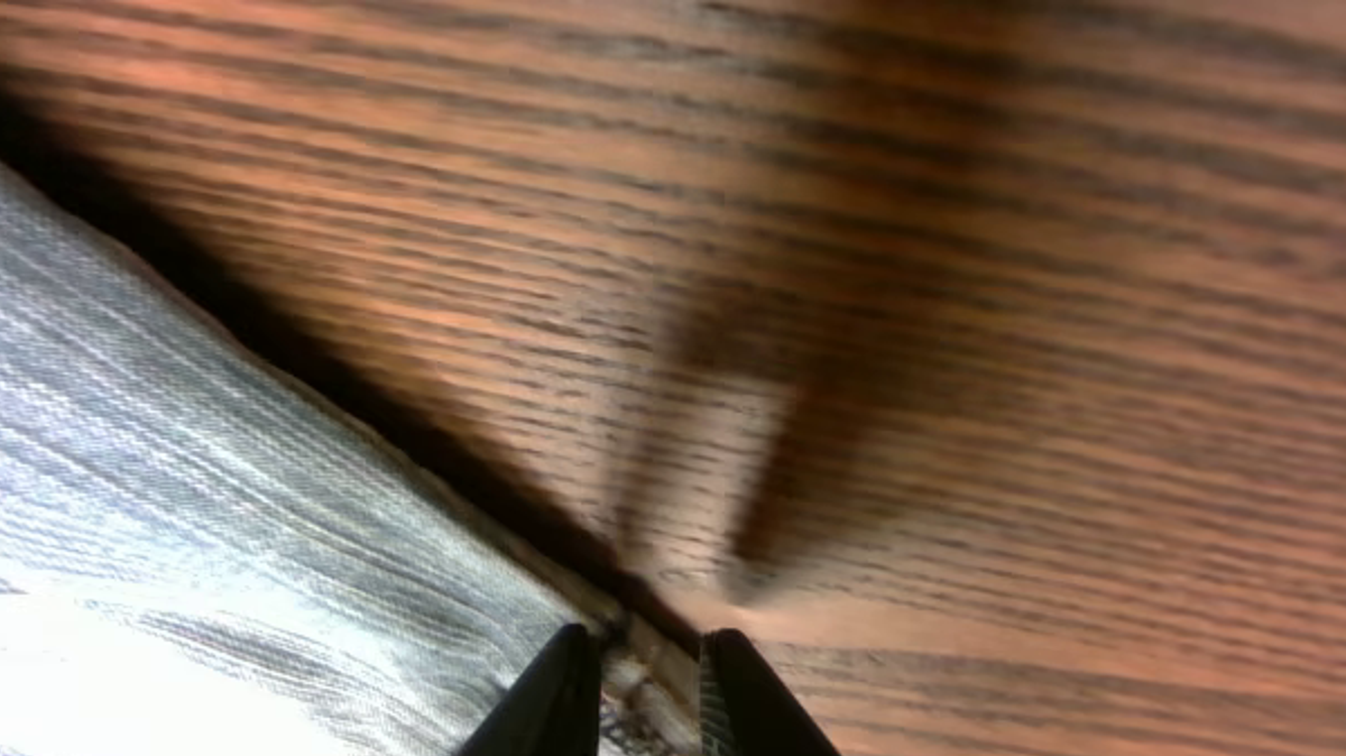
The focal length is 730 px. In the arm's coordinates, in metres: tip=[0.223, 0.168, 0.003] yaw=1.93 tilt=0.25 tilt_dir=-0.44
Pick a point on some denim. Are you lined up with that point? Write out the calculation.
Denim: at (241, 618)
Where the gripper would land: (652, 633)
Error right in the image ~ -0.060 m
Error up in the image ~ -0.002 m
Image right, in the arm's axes = (cos(yaw), sin(yaw)) = (cos(1.93), sin(1.93)) = (-0.352, 0.936)
Image up, in the arm's axes = (-sin(yaw), cos(yaw)) = (-0.936, -0.352)
Move = error right * image right + error up * image up = -0.060 * (-0.352, 0.936) + (-0.002) * (-0.936, -0.352) = (0.023, -0.055) m
New position = tip + move = (0.223, 0.168) + (0.023, -0.055) = (0.246, 0.113) m
Length of the move = sqrt(0.023**2 + (-0.055)**2) = 0.060 m
Lined up (within 0.02 m)? 0.060 >= 0.02, so no
